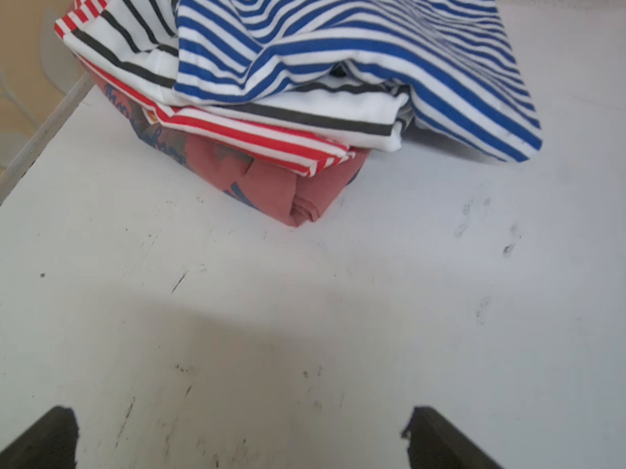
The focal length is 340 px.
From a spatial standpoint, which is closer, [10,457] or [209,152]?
[10,457]

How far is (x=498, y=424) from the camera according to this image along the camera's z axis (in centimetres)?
16.8

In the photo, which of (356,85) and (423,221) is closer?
(356,85)

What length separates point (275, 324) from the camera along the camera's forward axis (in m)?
0.179

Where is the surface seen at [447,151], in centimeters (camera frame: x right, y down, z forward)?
(8.4, -5.1, 24.7)

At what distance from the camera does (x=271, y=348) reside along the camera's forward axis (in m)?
0.173

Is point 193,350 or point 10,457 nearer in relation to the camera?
point 10,457

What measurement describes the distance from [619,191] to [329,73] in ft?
0.606

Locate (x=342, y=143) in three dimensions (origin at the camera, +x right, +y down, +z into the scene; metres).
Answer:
(0.013, -0.043, 0.177)

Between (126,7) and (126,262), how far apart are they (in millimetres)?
151

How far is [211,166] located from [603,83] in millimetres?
285

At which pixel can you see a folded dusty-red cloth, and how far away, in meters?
(263, 183), 0.189 meters

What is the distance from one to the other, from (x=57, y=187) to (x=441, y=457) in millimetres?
254

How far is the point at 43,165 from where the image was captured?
0.215 m

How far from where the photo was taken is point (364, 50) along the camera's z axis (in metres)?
0.167

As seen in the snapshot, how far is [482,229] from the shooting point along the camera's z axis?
0.218 metres

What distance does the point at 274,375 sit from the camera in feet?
0.549

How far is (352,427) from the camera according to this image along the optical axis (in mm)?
161
